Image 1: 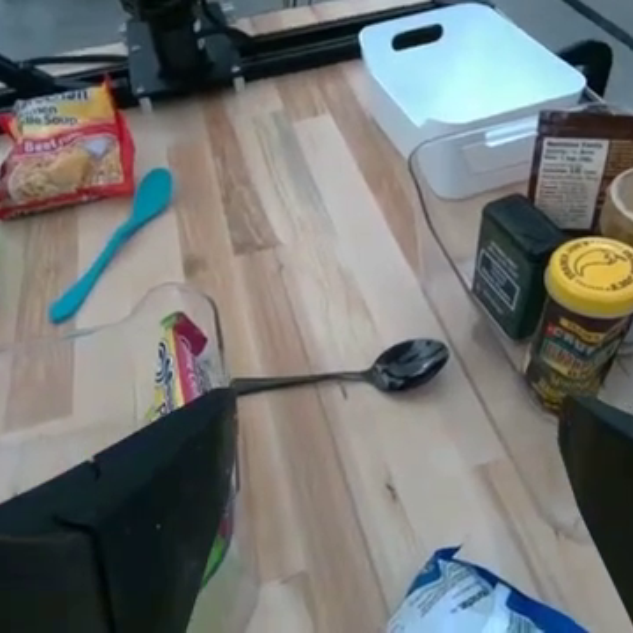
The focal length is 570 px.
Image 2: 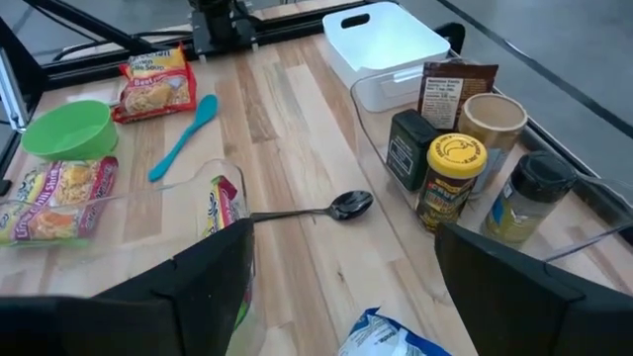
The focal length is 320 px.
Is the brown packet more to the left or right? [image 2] Right.
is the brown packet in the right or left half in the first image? Right.
